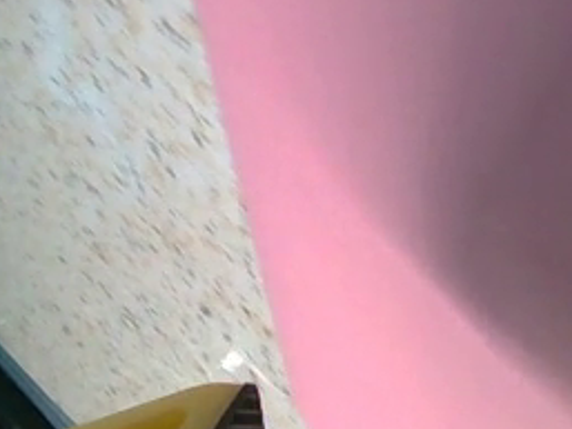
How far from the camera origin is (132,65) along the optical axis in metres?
0.176

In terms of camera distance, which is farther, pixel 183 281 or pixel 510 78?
pixel 183 281

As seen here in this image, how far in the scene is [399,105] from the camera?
113mm

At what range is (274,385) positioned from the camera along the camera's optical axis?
19.7 centimetres

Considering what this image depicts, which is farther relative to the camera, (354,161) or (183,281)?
(183,281)

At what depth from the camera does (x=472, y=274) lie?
118mm

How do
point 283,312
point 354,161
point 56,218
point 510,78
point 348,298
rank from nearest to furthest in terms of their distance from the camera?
point 510,78 < point 354,161 < point 348,298 < point 283,312 < point 56,218

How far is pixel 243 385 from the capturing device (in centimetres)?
9.3

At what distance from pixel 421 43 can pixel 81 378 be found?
26.1 centimetres

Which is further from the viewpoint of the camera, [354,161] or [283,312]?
[283,312]

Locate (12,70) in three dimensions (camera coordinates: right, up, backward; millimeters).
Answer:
(-70, 38, -236)

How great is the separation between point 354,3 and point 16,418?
38.8 centimetres

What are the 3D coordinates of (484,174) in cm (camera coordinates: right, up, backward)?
(2.4, 0.5, -10.6)

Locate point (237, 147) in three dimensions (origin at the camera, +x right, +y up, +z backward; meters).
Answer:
(-0.008, 0.012, -0.157)

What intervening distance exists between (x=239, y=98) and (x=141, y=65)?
33 millimetres

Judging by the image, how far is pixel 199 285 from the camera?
0.667ft

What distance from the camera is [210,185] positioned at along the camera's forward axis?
0.174 m

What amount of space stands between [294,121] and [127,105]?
0.061 metres

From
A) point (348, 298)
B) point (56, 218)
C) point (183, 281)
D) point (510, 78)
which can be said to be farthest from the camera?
point (56, 218)

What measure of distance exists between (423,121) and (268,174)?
46mm

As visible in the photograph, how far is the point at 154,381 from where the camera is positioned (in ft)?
0.876

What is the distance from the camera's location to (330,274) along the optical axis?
15.1cm

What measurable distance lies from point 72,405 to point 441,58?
304 mm
